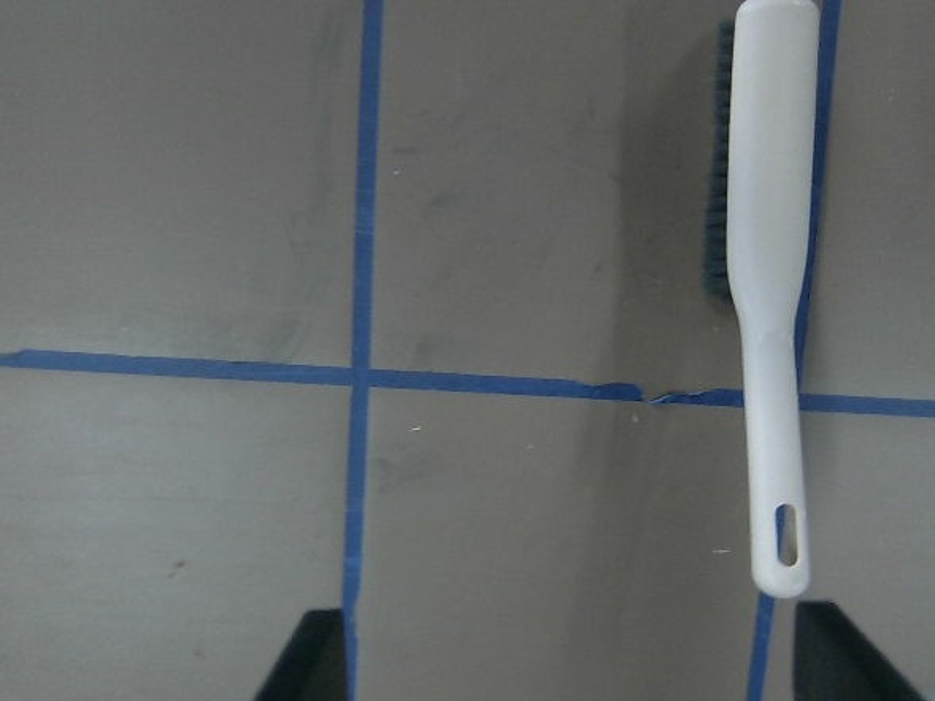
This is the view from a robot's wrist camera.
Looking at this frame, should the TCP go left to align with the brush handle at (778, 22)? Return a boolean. false
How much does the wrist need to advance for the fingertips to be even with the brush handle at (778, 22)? ~7.5 inches
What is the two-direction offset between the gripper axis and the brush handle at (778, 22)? right 4.3 inches, up 7.6 inches
